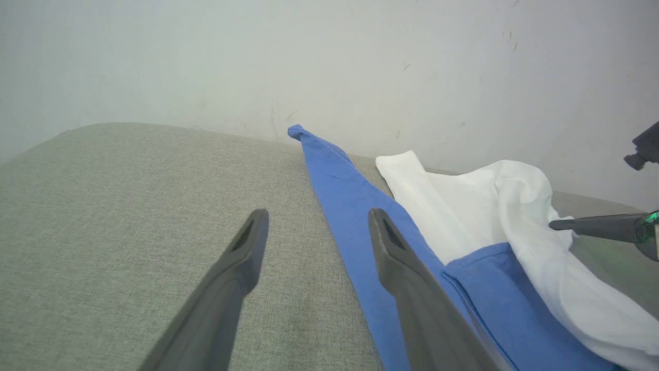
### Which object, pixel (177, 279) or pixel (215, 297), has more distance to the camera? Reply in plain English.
The farther one is pixel (177, 279).

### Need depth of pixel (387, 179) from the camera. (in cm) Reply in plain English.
It's about 32.6 cm away.

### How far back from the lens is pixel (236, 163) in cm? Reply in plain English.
I'd estimate 30.7 cm.

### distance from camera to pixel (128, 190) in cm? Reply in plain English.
I'd estimate 23.6 cm.

